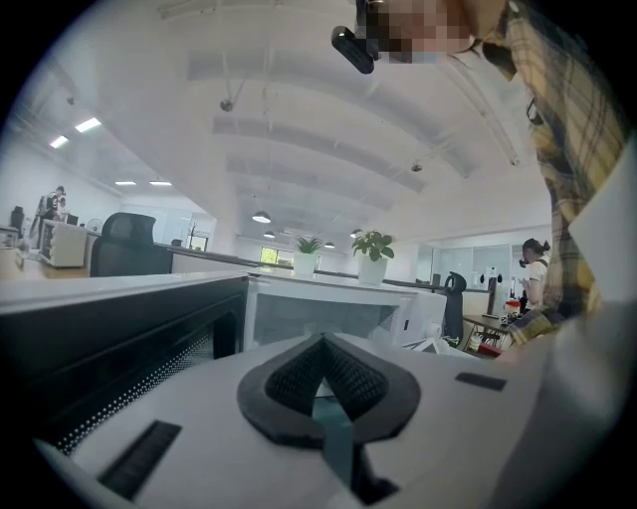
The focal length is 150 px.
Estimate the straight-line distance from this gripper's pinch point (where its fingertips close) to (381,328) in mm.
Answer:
281

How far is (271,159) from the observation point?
10.717ft

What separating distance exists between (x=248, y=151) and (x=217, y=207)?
6.899ft

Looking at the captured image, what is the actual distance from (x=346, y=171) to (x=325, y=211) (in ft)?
5.90

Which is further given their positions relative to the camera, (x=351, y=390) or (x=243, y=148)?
(x=243, y=148)

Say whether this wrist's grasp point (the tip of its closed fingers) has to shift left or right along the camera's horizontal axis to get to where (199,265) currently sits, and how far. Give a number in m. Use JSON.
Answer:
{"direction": "left", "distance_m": 0.613}

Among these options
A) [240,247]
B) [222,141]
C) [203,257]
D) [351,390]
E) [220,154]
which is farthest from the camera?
[240,247]

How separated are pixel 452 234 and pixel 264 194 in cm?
529.0

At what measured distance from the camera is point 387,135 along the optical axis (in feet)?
7.31

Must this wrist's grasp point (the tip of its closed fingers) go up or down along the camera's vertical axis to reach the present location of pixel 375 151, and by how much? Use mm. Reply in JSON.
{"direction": "up", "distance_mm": 2283}

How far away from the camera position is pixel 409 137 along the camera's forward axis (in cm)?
209.5

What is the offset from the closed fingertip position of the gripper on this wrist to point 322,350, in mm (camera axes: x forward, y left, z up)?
(-13, 6, -14)

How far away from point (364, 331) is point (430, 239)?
392.8cm

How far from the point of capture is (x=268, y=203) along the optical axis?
492.5 centimetres

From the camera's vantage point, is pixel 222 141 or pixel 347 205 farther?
pixel 347 205

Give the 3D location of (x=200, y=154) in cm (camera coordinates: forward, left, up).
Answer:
(244.1, 269.5, 227.3)

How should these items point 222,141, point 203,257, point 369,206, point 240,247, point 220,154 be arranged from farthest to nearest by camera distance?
1. point 240,247
2. point 369,206
3. point 220,154
4. point 222,141
5. point 203,257

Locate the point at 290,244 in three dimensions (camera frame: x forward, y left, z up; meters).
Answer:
(6.275, 1.304, 0.491)

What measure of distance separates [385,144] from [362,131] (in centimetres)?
54.7

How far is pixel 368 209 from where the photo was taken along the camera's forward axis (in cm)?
472.9

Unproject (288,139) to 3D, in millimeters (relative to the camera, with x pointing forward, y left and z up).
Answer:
(2725, 705, 2508)

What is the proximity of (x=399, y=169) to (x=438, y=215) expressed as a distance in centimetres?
146.8

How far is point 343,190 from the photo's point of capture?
4.12m

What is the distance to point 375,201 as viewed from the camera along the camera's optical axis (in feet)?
14.24

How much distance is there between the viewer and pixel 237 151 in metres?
2.98

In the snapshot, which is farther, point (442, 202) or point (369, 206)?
point (369, 206)

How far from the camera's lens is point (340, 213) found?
5.10 meters
